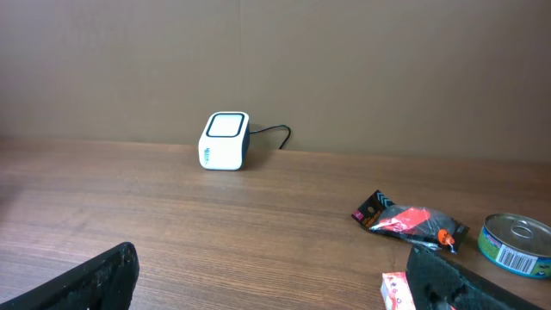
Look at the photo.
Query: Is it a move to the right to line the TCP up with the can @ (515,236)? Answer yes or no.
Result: yes
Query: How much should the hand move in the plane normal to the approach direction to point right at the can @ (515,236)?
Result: 28.4 cm right, 15.2 cm down.
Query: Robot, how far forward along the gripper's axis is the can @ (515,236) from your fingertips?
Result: Approx. 18.6 cm.
